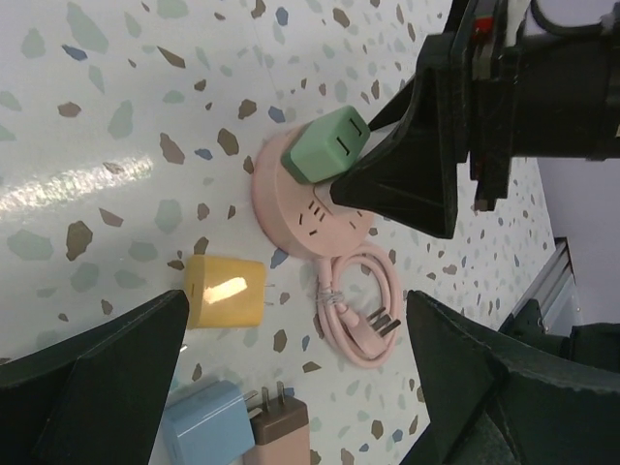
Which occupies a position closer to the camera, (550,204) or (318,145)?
(318,145)

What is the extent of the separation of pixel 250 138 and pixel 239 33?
0.076 meters

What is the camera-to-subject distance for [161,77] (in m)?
0.230

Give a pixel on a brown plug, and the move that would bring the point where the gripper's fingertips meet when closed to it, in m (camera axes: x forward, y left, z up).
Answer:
(282, 426), offset (0.092, 0.013, -0.098)

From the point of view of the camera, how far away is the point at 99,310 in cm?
20.0

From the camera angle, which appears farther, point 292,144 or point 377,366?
point 377,366

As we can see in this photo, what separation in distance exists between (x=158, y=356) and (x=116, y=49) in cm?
18.4

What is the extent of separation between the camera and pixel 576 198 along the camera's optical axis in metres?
0.652

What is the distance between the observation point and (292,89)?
29.7cm

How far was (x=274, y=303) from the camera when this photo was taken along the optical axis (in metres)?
0.274

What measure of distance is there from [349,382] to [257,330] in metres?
0.105

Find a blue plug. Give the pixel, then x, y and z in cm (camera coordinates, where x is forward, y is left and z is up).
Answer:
(207, 431), at (20.8, 6.0, -10.9)

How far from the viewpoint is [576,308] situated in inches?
27.98

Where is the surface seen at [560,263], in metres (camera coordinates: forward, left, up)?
(0.672, -0.439, -0.049)

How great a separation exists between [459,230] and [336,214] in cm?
23.6

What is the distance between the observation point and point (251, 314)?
0.754ft

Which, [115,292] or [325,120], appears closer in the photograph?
[115,292]

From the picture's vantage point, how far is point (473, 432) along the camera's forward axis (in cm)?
8.9

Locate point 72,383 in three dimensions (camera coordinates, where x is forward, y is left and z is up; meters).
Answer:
(0.077, 0.050, -0.030)
